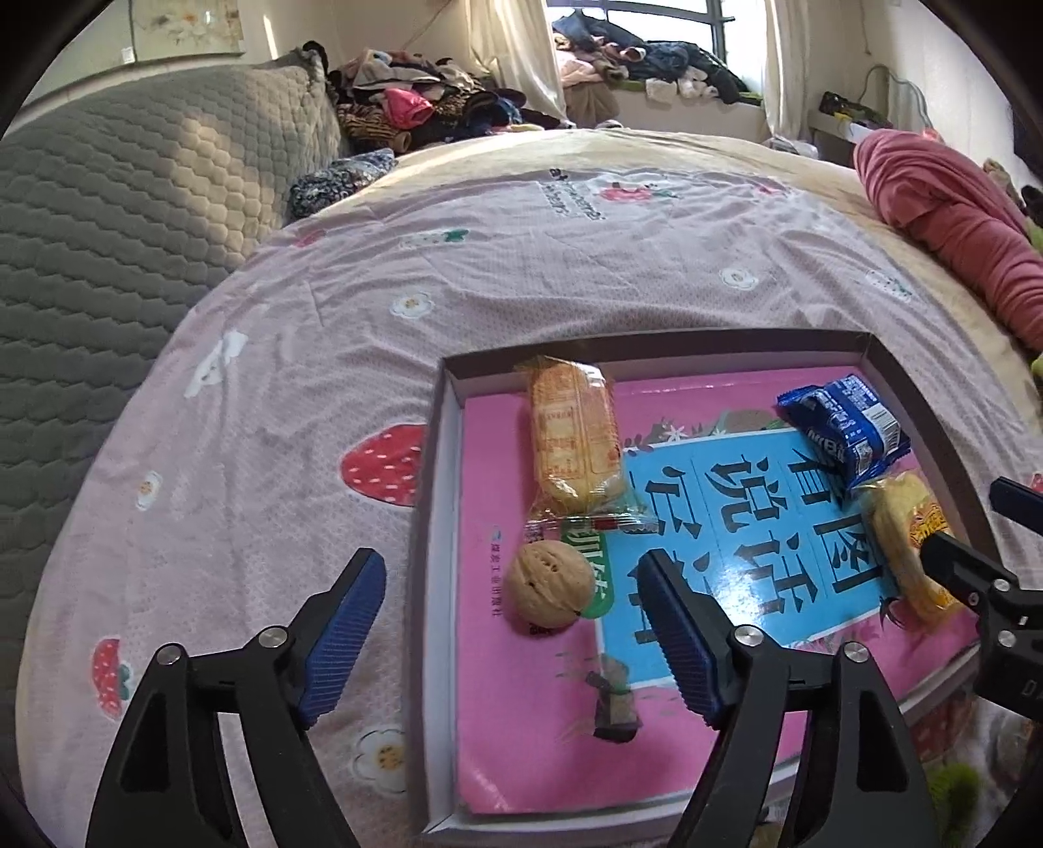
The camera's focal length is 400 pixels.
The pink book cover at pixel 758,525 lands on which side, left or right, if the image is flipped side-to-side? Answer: left
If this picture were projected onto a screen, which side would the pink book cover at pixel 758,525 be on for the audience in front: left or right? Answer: right
